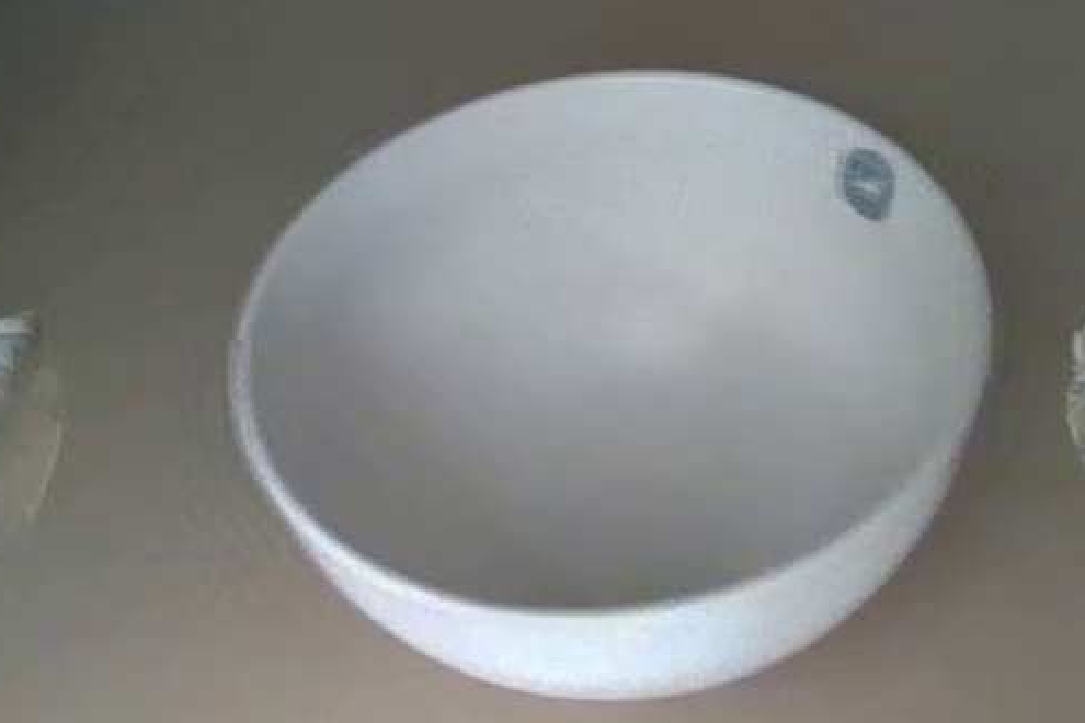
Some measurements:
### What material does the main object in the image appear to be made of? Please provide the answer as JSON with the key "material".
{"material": "ceramic or plastic"}

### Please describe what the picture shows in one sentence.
The picture shows an empty white bowl with a small bluish-grey mark on its inner wall, resting on a plain brownish-grey surface, with parts of the gripper visible at the left and right edges.

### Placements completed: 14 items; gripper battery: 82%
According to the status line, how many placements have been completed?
14 items

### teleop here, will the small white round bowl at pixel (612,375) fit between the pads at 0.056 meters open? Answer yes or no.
No

